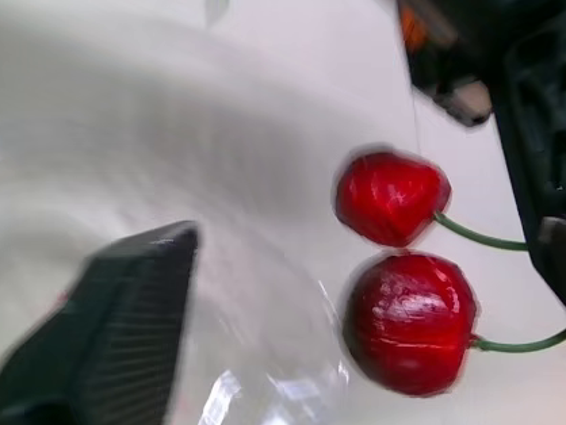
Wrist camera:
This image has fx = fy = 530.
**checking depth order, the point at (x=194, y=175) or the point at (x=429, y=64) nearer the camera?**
The point at (x=429, y=64)

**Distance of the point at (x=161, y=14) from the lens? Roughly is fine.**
287 millimetres

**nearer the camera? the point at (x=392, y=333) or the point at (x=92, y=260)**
The point at (x=92, y=260)

